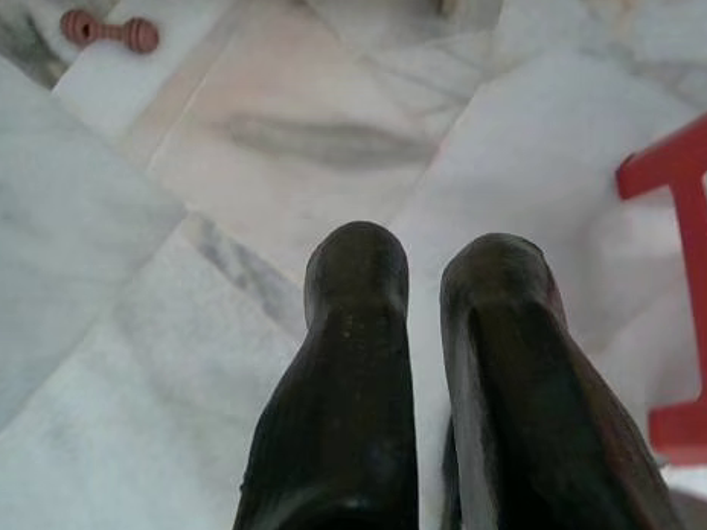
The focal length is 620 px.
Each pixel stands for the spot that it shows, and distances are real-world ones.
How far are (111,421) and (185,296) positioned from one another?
14.6cm

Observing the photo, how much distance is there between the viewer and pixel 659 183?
24.45 inches

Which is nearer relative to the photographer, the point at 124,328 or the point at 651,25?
the point at 124,328

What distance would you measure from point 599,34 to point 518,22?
102 mm

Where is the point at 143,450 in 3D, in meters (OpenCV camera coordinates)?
(-0.213, 0.189, 0.648)

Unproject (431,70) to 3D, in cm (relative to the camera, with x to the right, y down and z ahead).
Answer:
(9.5, -23.4, 73.5)

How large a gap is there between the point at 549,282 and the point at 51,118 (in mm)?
774

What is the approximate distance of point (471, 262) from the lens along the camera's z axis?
0.291ft

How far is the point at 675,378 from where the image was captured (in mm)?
646

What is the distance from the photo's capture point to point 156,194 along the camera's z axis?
0.709m

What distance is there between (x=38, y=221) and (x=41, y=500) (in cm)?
29.5

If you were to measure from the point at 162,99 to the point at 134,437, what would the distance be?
38.2 cm

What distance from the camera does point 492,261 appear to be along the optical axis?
8.6cm

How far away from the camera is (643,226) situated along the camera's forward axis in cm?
68.5

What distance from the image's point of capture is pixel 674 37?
29.41 inches

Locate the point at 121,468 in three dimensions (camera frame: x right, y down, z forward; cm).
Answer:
(-23.5, 20.6, 64.5)

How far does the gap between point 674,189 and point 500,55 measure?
26.8cm

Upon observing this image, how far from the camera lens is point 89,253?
696 millimetres

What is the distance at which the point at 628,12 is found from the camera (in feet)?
2.473

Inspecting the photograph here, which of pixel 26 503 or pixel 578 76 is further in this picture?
pixel 578 76
